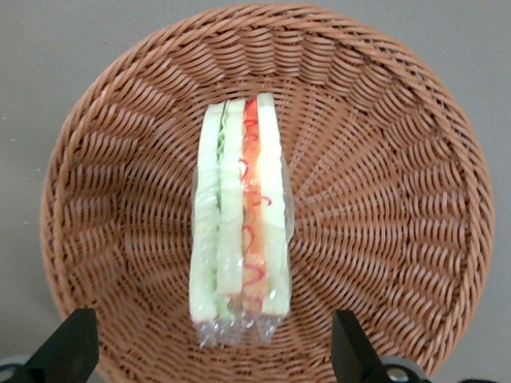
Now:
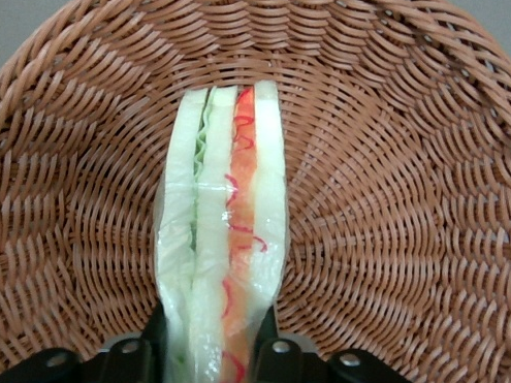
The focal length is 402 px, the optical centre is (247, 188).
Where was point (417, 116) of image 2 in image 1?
[376, 114]
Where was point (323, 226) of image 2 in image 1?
[313, 202]
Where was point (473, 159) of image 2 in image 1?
[418, 142]
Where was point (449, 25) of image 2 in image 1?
[387, 49]
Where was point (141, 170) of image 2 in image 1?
[173, 172]
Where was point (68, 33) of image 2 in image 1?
[121, 77]
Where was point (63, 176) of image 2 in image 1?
[115, 181]
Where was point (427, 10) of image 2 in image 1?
[370, 41]
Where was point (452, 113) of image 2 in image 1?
[399, 110]
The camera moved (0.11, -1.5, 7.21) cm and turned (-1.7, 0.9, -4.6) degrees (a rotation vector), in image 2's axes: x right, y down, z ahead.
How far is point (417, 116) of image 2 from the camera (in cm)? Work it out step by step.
In image 1: (376, 114)
Lens distortion: small
Corrected for the turn = (376, 114) rotated by (1.7, -0.9, 4.6) degrees = (376, 112)
Disparity in x = 376 − 417 = -41 px
Pixels from centre = 376 − 247 = 129 px
Depth = (focal length × move right − pixels from centre × move ahead) ÷ disparity = (402 × 0.11 − 129 × 7.21) ÷ (-41) = (44.22 − 930.09) ÷ (-41) = -885.87 ÷ (-41) = 21.6 cm
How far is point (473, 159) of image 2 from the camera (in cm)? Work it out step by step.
In image 1: (418, 142)
Lens distortion: small
Corrected for the turn = (418, 142) rotated by (1.7, -0.9, 4.6) degrees = (415, 144)
Disparity in x = 415 − 473 = -58 px
Pixels from centre = 415 − 247 = 168 px
Depth = (focal length × move right − pixels from centre × move ahead) ÷ disparity = (402 × 0.11 − 168 × 7.21) ÷ (-58) = (44.22 − 1211.28) ÷ (-58) = -1167.06 ÷ (-58) = 20.1 cm
